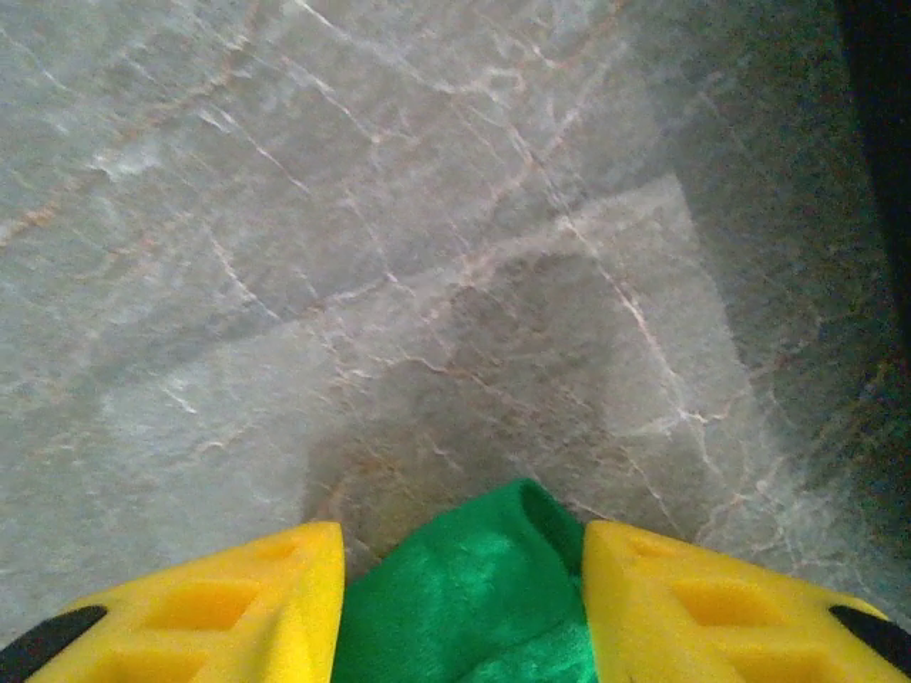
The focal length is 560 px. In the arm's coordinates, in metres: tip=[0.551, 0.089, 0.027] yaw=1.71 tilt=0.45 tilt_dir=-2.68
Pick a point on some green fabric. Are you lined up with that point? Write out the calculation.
Green fabric: at (476, 601)
Spot straight below the gripper: (463, 546)
Offset right in the image ≈ 0.002 m
Offset up in the image ≈ -0.008 m
Image right, in the arm's axes = (cos(yaw), sin(yaw)) = (cos(1.71), sin(1.71)) = (-0.139, 0.990)
Image up, in the arm's axes = (-sin(yaw), cos(yaw)) = (-0.990, -0.139)
Move = offset right × image right + offset up × image up = 0.002 × (-0.139, 0.990) + (-0.008) × (-0.990, -0.139) = (0.008, 0.003) m
New position = tip + move = (0.551, 0.089) + (0.008, 0.003) = (0.559, 0.092) m
Length of the move = √(0.008² + 0.003²) = 0.009 m
Lined up (within 0.02 m)? 0.009 < 0.02, so yes
